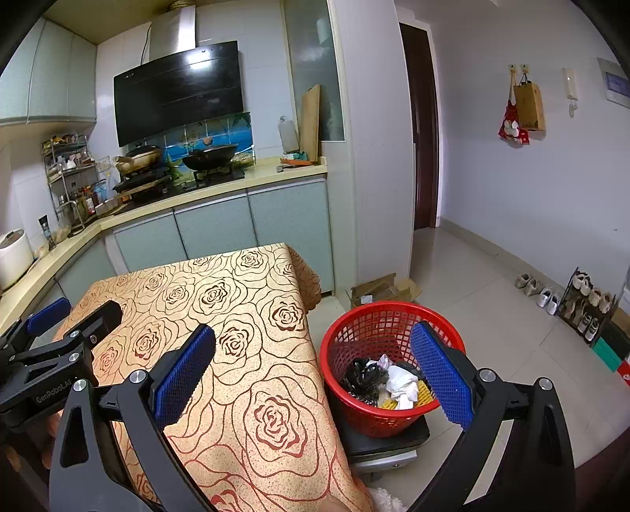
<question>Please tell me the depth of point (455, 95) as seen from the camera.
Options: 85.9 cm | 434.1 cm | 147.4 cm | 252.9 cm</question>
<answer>147.4 cm</answer>
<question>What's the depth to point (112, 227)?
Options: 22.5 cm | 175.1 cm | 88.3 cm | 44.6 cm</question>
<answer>88.3 cm</answer>
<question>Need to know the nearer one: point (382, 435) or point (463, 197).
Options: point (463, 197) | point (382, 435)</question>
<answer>point (382, 435)</answer>
